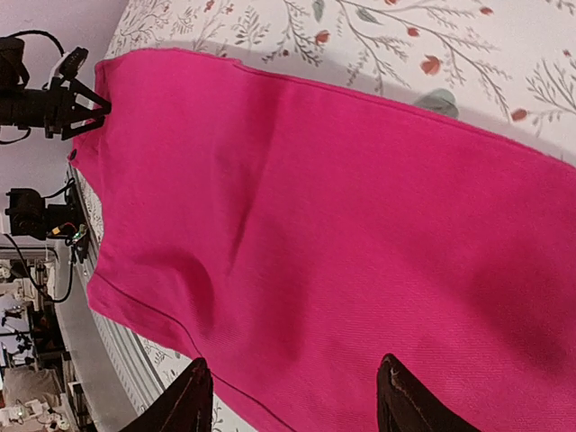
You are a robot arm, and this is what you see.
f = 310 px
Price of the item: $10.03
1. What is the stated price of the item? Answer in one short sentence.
The item's price is $10.03.
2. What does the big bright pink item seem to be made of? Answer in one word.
Fabric
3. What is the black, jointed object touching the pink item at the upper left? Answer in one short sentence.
It is a robot gripper.
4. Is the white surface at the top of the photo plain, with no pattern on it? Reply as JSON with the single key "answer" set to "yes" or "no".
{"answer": "no"}
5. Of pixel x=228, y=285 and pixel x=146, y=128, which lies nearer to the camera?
pixel x=228, y=285
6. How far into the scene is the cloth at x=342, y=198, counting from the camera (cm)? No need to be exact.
16
